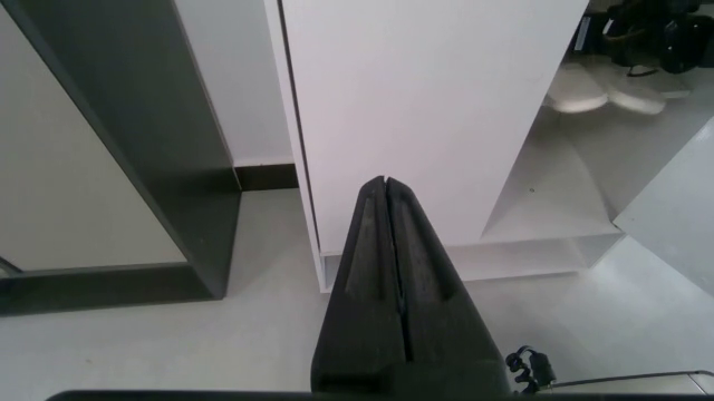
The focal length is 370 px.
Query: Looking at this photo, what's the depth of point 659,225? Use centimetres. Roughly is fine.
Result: Approximately 40 cm.
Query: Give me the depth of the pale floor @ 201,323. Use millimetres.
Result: Approximately 488 mm.
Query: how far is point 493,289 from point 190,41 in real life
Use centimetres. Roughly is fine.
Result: Approximately 52 cm.
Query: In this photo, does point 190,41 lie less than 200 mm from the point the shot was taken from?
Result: No.
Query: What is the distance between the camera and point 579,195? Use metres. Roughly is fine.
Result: Approximately 0.48 m.
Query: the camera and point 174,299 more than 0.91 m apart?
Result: No.
